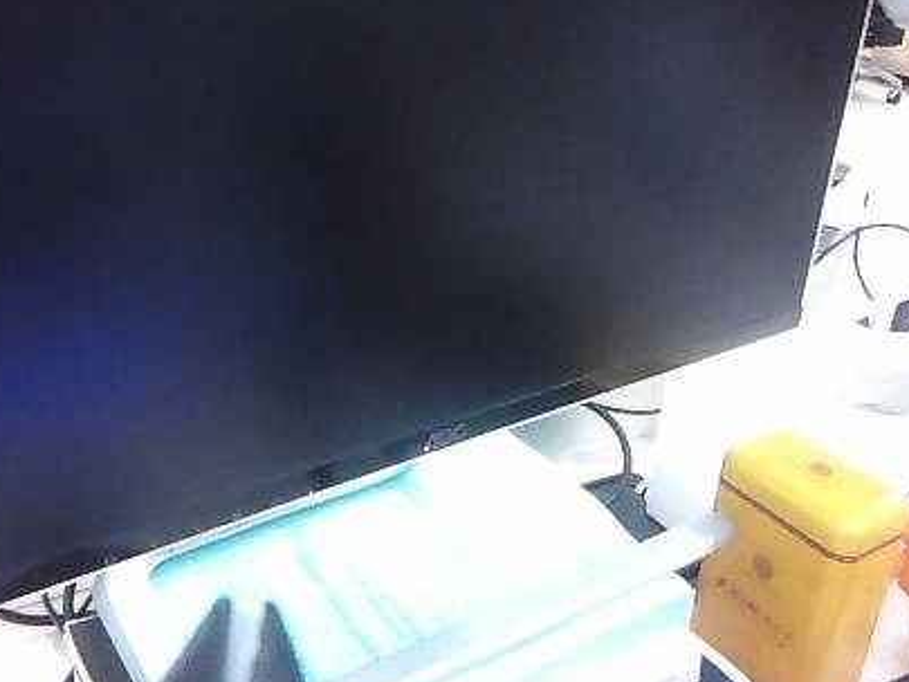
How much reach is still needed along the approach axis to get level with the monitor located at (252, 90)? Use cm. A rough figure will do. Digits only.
27
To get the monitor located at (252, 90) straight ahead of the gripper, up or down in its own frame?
down
